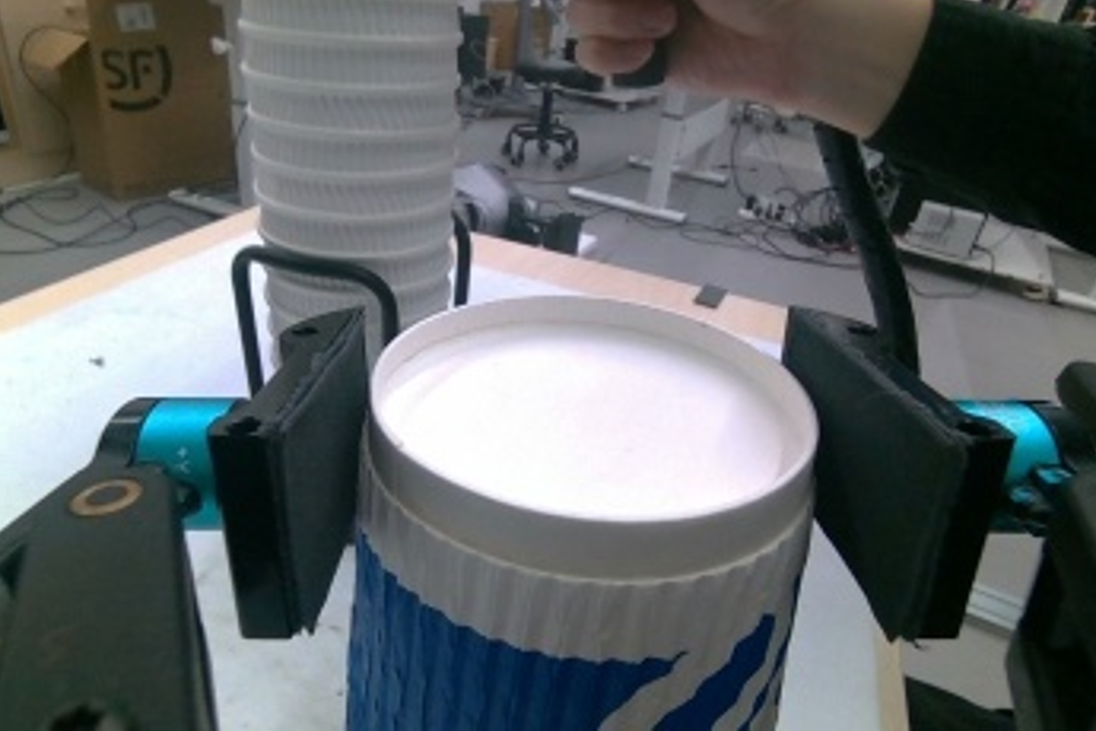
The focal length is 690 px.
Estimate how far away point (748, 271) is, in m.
2.34
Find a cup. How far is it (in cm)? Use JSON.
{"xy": [586, 487], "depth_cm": 8.0}
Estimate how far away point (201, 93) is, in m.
2.38
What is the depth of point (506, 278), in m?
0.57
